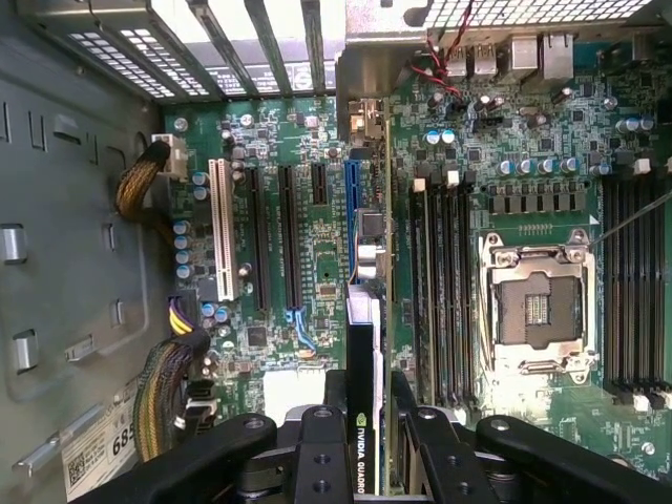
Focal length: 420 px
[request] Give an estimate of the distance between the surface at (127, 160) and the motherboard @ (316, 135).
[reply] 0.109m.
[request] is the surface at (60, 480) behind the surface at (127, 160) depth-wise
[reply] No.
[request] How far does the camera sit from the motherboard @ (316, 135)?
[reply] 0.257m.
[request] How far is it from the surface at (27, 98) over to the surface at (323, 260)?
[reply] 0.166m.
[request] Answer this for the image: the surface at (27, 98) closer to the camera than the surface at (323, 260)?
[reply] Yes.
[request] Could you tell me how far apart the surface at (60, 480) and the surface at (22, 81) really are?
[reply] 0.154m.
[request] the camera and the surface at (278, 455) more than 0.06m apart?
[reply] Yes.
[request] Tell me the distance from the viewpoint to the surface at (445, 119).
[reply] 0.256m.
